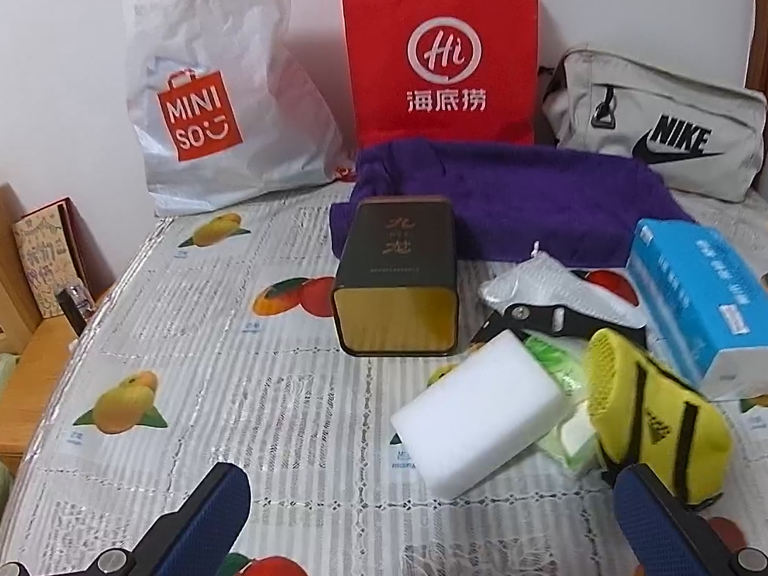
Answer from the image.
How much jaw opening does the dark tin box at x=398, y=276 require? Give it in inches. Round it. ~3 inches
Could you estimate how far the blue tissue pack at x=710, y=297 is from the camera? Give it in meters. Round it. ~0.26 meters
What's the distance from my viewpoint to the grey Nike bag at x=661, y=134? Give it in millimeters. ~466 millimeters
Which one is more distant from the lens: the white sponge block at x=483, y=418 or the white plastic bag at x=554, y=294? the white plastic bag
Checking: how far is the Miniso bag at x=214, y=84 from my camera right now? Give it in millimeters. ~344 millimeters
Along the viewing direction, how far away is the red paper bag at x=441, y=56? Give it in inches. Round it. ~17 inches
